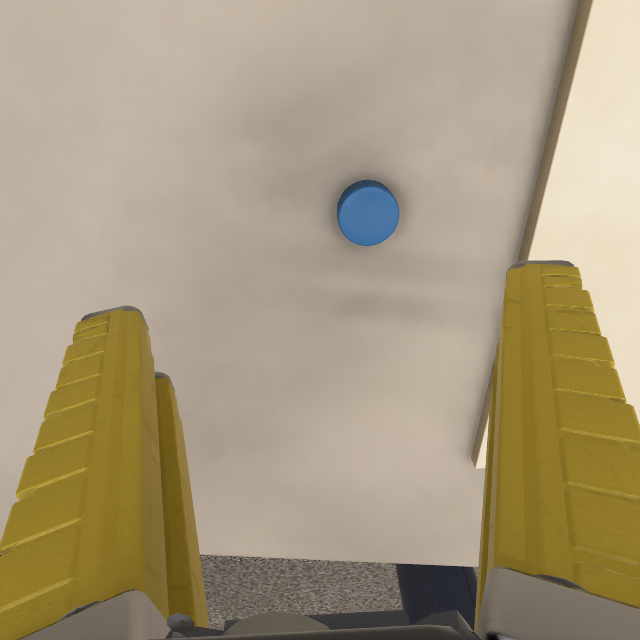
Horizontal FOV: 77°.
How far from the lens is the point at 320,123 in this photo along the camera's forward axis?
8.13 inches

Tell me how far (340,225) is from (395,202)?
0.032m

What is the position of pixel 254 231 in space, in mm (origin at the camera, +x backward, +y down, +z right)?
(-237, -53, -39)

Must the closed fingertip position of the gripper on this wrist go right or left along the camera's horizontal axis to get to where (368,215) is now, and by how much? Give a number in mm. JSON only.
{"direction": "right", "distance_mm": 25}

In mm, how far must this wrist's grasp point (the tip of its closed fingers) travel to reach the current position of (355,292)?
118

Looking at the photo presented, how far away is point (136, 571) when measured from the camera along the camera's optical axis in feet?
0.200

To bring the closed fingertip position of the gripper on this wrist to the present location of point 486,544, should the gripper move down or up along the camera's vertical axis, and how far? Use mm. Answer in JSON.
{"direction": "down", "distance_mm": 43}

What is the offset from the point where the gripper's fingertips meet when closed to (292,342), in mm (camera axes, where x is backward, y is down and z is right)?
(-134, 10, -21)

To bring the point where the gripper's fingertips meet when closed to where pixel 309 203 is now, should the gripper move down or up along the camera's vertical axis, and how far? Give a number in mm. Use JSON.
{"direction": "up", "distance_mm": 72}

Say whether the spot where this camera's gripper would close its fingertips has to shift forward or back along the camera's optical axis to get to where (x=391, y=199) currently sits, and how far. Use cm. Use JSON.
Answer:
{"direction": "forward", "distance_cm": 6.7}

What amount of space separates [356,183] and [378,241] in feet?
0.112

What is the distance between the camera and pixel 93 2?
0.179 m

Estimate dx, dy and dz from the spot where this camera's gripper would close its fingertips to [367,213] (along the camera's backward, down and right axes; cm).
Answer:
(-7.0, -6.4, 2.4)

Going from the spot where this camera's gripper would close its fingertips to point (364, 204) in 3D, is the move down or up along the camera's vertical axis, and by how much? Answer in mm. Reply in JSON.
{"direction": "up", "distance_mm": 68}

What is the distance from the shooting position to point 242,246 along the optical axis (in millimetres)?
242

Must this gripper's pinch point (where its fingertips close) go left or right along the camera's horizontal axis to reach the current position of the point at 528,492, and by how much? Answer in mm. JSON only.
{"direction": "right", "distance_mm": 31}

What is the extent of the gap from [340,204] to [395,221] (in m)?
0.032

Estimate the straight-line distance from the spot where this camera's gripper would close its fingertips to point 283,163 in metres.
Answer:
0.117

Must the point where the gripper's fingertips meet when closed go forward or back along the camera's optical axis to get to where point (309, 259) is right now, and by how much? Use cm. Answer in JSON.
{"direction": "forward", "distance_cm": 10.0}

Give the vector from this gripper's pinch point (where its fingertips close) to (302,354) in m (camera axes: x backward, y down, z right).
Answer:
(-0.140, 0.019, -0.014)
